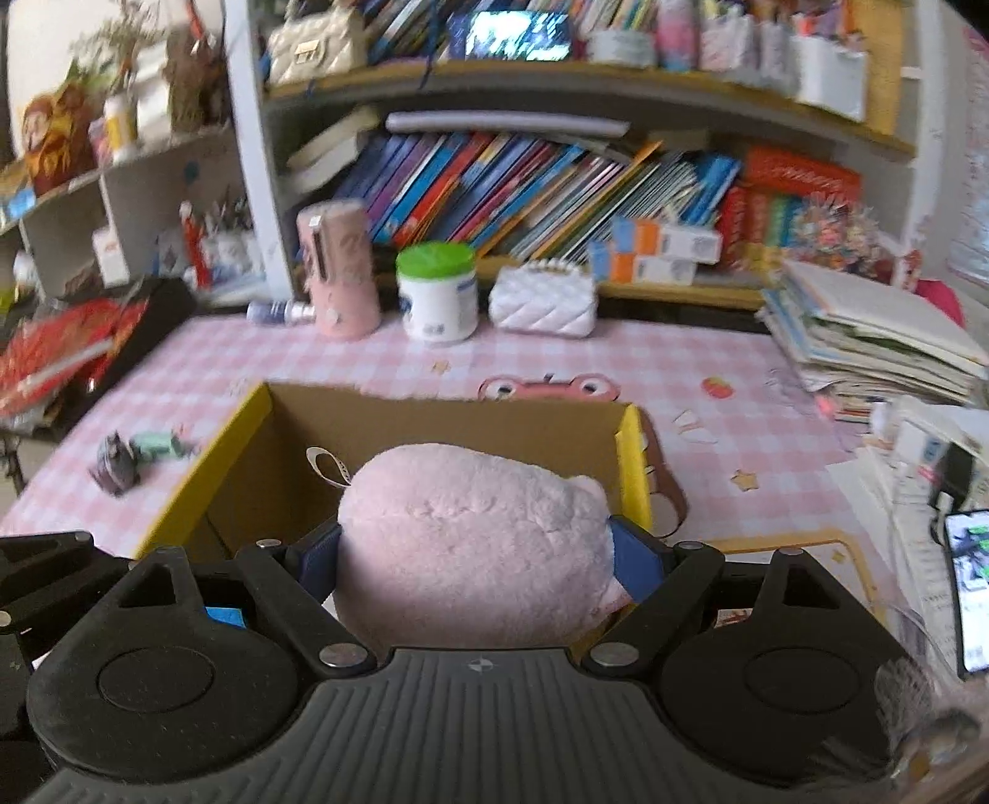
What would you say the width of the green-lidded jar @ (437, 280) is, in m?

about 0.087 meters

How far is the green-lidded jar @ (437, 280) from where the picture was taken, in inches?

about 19.2 inches

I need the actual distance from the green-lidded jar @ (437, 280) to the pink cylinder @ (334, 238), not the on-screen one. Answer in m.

about 0.130 meters

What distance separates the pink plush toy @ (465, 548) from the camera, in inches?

about 4.2 inches

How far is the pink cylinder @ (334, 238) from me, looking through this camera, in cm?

about 47.9 centimeters

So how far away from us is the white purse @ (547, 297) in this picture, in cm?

about 51.4 centimeters

